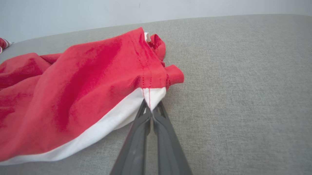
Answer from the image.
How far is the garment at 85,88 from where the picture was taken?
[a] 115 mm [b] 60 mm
a
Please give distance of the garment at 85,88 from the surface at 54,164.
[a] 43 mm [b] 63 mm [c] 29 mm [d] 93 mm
d
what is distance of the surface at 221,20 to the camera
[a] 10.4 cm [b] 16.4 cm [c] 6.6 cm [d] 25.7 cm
d
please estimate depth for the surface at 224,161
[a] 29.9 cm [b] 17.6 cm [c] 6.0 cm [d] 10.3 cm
d
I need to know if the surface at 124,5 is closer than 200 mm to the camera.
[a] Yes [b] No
b
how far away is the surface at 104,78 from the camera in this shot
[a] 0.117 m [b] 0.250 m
a
